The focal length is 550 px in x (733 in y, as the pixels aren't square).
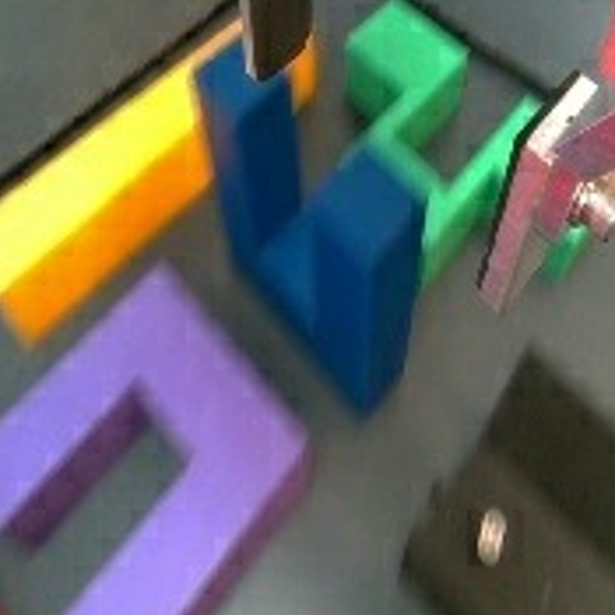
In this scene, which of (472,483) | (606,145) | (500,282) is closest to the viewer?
(606,145)

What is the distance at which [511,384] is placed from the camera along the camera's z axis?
0.235 meters

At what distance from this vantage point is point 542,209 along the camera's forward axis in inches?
4.49

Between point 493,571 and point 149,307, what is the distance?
17.3 cm

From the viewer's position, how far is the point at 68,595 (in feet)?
0.785

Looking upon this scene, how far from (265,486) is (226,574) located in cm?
3.0

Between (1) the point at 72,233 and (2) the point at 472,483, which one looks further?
(1) the point at 72,233

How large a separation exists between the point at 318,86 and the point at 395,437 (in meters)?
0.186

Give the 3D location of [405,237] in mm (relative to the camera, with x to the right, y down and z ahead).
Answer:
(34, -18, 188)

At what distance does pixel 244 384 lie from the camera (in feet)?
0.786

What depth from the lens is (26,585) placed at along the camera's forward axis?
24.2cm

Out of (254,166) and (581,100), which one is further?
(254,166)

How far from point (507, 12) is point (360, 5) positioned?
0.341ft

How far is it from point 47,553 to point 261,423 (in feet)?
0.336

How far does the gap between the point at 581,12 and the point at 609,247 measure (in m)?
0.115

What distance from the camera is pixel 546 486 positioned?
233 millimetres

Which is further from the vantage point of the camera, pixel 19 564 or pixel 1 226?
pixel 1 226

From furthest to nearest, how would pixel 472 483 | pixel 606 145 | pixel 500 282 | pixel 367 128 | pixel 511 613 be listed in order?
pixel 367 128
pixel 472 483
pixel 511 613
pixel 500 282
pixel 606 145

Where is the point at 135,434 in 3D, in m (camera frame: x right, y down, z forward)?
(-0.079, 0.044, 0.263)

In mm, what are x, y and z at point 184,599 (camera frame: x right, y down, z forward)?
(-44, 79, 208)

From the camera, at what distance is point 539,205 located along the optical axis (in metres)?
0.114

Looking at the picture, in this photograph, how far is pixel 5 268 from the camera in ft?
0.860

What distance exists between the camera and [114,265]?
30.2 cm
